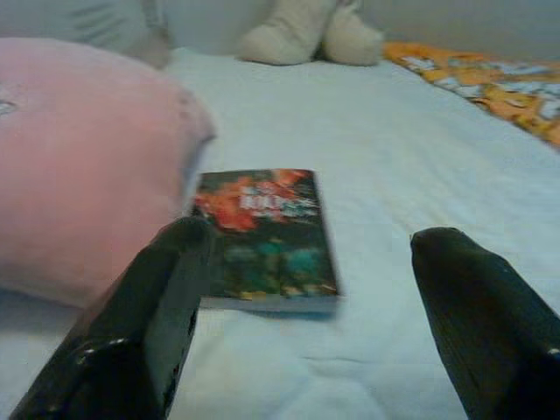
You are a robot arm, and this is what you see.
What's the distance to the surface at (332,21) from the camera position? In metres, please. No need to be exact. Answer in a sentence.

The surface at (332,21) lies at roughly 1.11m from the camera.

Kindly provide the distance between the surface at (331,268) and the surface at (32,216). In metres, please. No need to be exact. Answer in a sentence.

The vector from the surface at (331,268) to the surface at (32,216) has a length of 0.23m.

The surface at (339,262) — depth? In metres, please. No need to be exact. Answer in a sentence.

The image puts the surface at (339,262) at a depth of 0.36m.

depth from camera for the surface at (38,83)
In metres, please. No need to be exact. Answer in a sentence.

In this image, the depth of the surface at (38,83) is roughly 0.30m.

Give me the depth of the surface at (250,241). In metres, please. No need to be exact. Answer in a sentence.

The range from the camera to the surface at (250,241) is 0.34m.

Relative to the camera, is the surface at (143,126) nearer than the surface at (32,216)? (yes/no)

no

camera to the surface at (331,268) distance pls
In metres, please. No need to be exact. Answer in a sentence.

The camera is separated from the surface at (331,268) by 0.31m.

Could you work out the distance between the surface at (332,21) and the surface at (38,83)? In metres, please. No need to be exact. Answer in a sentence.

Going straight from the surface at (332,21) to the surface at (38,83) covers 1.01m.

